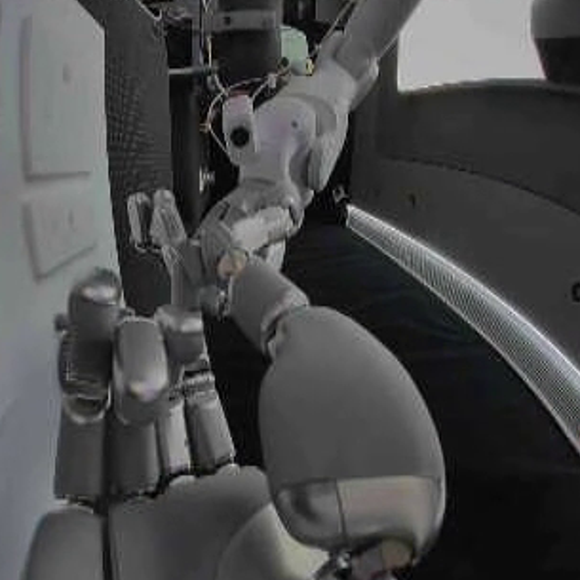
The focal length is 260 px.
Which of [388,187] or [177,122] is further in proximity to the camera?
[388,187]

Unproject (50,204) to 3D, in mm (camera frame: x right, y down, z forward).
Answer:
(-197, -66, 150)

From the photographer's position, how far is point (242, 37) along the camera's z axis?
3.324 feet

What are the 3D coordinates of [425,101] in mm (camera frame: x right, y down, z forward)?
(1042, -1119, 1639)

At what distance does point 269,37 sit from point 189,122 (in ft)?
1.908

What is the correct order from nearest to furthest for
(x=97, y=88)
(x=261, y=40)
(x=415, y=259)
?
(x=97, y=88) < (x=261, y=40) < (x=415, y=259)

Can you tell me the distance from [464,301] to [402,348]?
60.2 centimetres

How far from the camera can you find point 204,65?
1.001m

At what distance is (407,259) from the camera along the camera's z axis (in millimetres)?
2131

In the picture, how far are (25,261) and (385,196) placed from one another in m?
2.612

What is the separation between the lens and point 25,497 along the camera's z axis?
0.092 metres

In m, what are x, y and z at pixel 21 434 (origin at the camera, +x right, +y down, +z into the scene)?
(-0.190, 0.081, 0.103)

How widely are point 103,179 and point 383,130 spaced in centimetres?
250.1

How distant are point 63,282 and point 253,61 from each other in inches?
50.16

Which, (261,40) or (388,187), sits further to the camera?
(388,187)

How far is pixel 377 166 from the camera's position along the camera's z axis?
2425mm

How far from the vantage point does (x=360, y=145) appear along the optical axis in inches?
104.12

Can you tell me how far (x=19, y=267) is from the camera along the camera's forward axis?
4.58 inches

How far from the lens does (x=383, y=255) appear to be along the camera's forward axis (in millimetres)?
2402

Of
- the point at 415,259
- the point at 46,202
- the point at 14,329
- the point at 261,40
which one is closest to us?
the point at 14,329

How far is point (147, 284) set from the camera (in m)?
0.458

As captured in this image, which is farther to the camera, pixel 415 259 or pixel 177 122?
pixel 415 259

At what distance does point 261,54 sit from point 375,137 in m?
1.627
